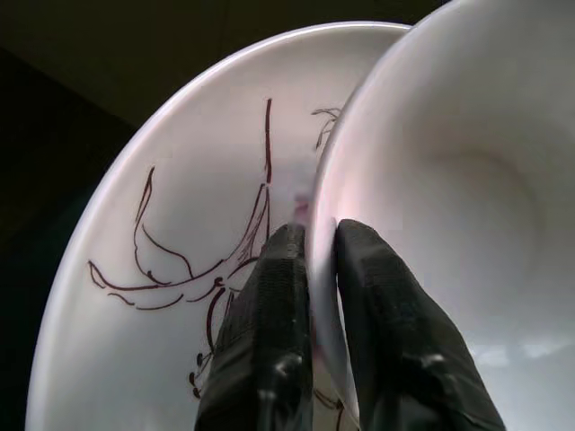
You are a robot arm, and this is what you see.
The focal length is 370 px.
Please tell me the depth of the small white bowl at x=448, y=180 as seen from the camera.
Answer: 126 mm.
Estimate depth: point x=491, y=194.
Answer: 129 mm.
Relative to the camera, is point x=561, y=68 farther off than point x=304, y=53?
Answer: No.
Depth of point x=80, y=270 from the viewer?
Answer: 103 mm.
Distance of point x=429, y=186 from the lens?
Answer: 125 mm.
